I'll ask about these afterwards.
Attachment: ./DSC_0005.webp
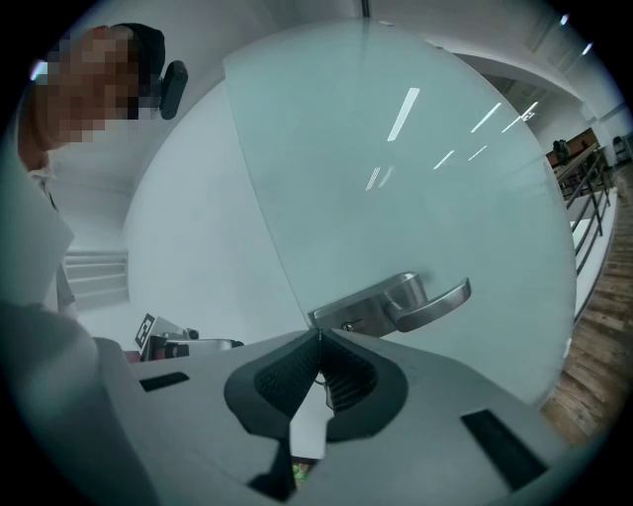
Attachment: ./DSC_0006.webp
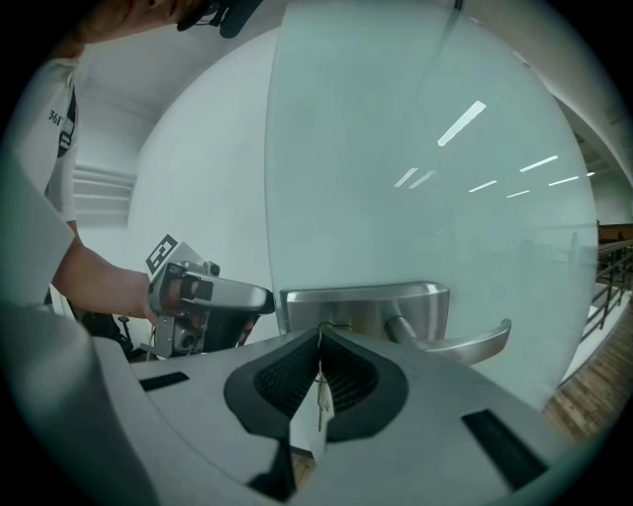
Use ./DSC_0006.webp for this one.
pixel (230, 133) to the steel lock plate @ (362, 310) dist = 59.3 cm
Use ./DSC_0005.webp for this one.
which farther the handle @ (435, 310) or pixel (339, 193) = pixel (339, 193)
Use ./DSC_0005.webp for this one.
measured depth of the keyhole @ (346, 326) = 19.9 cm
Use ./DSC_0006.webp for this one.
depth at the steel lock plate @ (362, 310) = 14.2 cm
